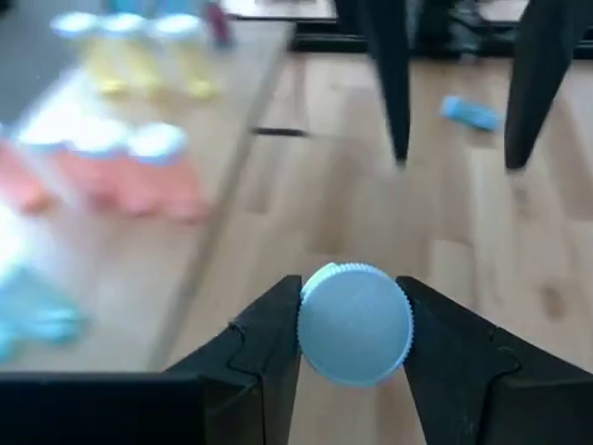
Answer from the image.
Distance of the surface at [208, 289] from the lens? about 39.7 centimetres
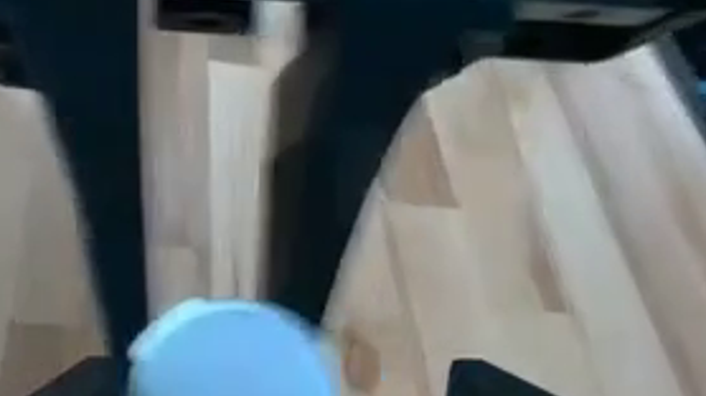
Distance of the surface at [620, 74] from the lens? about 58.9 centimetres
